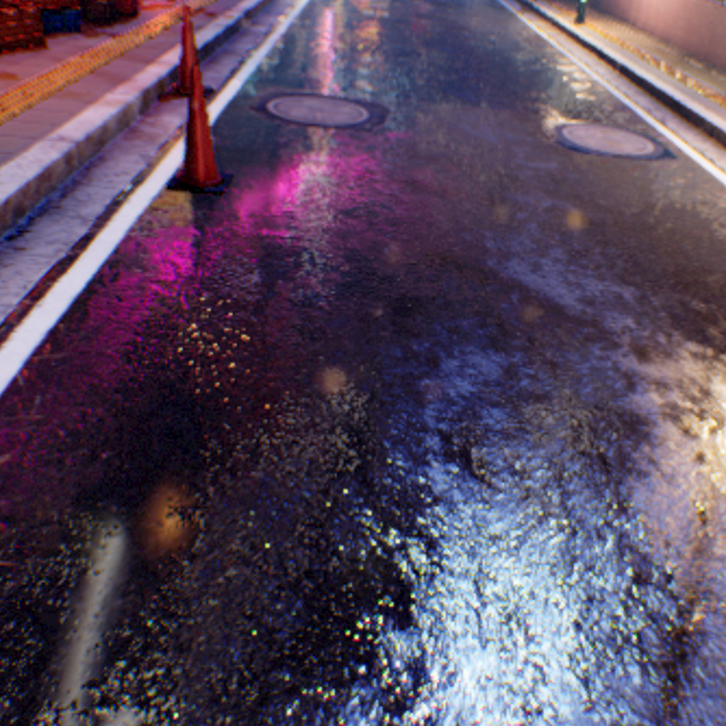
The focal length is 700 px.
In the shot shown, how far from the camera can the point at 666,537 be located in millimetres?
2623

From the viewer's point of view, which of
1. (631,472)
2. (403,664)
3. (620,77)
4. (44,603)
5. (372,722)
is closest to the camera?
(372,722)

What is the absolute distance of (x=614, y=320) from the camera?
3.98 meters

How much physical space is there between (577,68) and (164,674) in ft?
37.9

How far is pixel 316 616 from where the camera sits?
7.68ft

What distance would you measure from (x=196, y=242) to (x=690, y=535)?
3.28 meters

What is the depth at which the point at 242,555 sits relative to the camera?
2531 millimetres

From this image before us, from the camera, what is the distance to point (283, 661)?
2.22 m

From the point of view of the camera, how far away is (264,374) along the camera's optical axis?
3381mm

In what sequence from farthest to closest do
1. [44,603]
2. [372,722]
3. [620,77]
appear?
[620,77]
[44,603]
[372,722]

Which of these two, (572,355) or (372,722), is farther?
(572,355)

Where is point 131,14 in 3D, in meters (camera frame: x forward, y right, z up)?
(9.37, -3.01, 4.66)

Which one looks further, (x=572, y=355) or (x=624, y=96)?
(x=624, y=96)

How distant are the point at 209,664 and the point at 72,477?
0.97 meters

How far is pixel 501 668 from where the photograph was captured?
219 cm

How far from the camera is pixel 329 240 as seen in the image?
4.65 m

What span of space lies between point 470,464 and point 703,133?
7104 millimetres

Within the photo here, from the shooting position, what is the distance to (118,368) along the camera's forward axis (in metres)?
3.37

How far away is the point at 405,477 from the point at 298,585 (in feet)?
2.06

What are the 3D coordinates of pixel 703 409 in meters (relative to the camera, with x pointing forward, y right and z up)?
(3.30, 1.71, -0.23)

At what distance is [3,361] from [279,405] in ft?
4.05

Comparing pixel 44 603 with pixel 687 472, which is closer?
pixel 44 603

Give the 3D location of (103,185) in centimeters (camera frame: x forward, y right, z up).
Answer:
(510, -177, 127)
